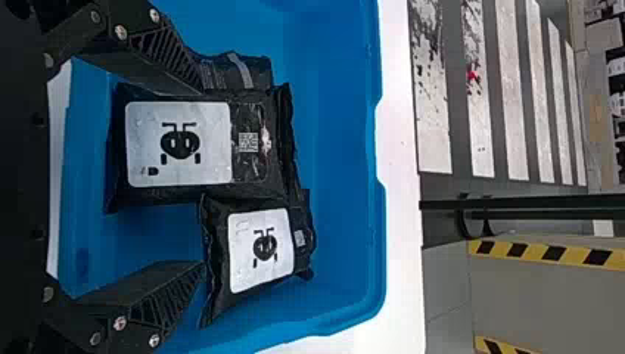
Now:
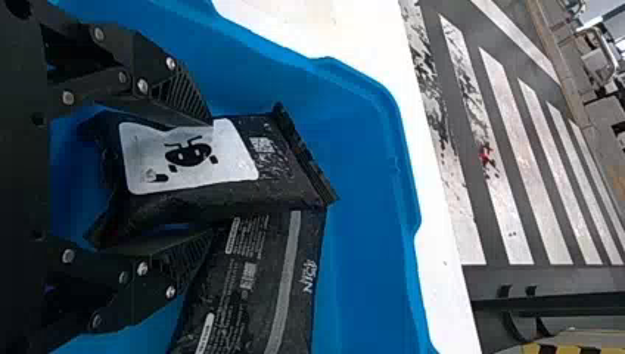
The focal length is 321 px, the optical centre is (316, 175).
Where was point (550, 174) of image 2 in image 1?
[531, 96]
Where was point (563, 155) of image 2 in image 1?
[549, 78]
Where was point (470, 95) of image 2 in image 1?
[470, 3]
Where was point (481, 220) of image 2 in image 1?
[455, 134]
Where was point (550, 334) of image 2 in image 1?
[493, 233]
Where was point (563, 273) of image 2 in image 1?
[518, 187]
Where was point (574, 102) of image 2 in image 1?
[576, 22]
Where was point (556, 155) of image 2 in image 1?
[542, 77]
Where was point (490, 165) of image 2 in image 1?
[474, 82]
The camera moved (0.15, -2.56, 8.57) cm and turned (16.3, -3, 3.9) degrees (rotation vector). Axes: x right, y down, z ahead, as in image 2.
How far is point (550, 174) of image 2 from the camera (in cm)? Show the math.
Match in image 1: (531, 96)
Lens distortion: small
With the camera's turn undone = (531, 96) rotated by (-16.3, 3, -3.9) degrees = (545, 173)
Disparity in x = 545 − 550 = -5 px, too small to triangulate
Depth by eye ≈ 333.3 cm
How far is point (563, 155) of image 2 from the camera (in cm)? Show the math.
Match in image 1: (549, 78)
Lens distortion: small
With the camera's turn undone = (549, 78) rotated by (-16.3, 3, -3.9) degrees = (559, 154)
Disparity in x = 559 − 563 = -4 px, too small to triangulate
Depth by eye ≈ 393.1 cm
